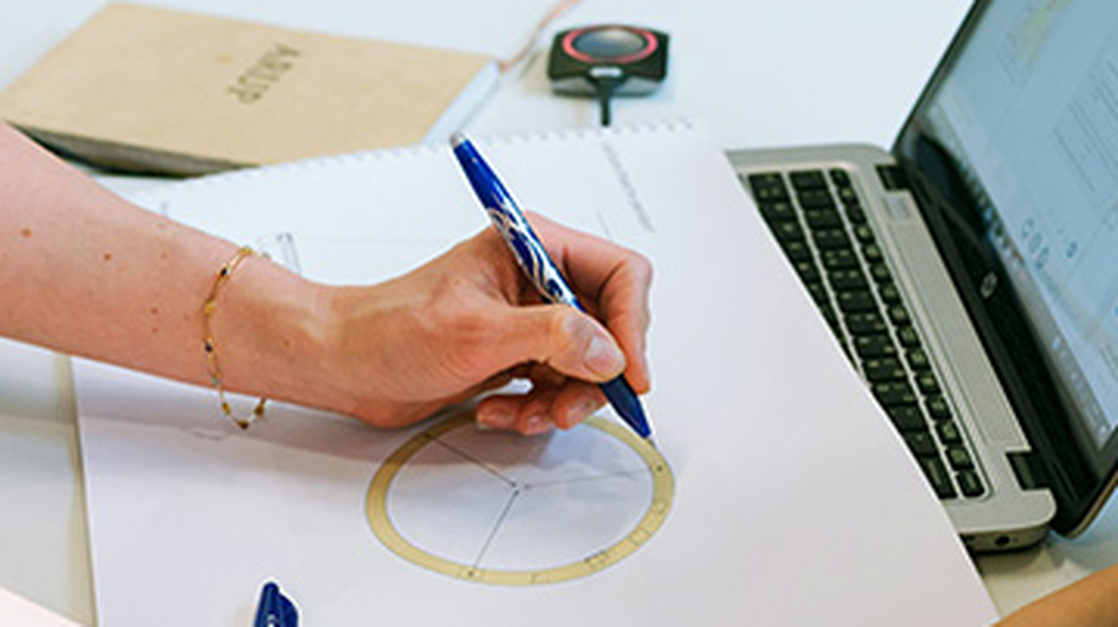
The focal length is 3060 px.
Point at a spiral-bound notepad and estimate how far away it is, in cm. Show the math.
Position in the image: (520, 529)
Edges: (91, 504), (917, 467)
Size in pixels = sqrt((917 - 91)**2 + (504 - 467)**2) = 827 px
True size ~ 29.2 cm
Distance from the camera = focal length * true size / size in pixels = 3060 * 29.2 / 827 = 108.0 cm
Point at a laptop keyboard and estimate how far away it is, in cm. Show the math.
Position in the image: (868, 311)
Edges: (787, 172), (970, 495)
Size in pixels = sqrt((970 - 787)**2 + (495 - 172)**2) = 371 px
True size ~ 14.6 cm
Distance from the camera = focal length * true size / size in pixels = 3060 * 14.6 / 371 = 120.4 cm
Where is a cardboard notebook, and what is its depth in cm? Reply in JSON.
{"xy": [234, 91], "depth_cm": 135.5}
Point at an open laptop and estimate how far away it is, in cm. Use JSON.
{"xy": [1072, 172], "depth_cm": 114.6}
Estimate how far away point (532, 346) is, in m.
1.08
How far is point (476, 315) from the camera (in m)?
1.09
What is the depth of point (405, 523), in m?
1.08
